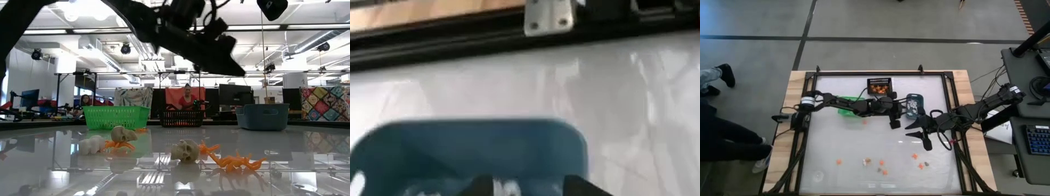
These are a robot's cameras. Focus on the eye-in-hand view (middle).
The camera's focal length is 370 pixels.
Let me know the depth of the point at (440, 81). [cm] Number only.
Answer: 37.4
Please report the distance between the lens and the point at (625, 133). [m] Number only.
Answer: 0.286
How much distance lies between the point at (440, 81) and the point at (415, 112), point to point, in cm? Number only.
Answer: 4.6
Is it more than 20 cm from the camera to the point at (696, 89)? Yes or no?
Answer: yes
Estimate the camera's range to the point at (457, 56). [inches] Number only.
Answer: 15.8
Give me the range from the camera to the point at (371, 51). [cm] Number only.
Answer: 42.0
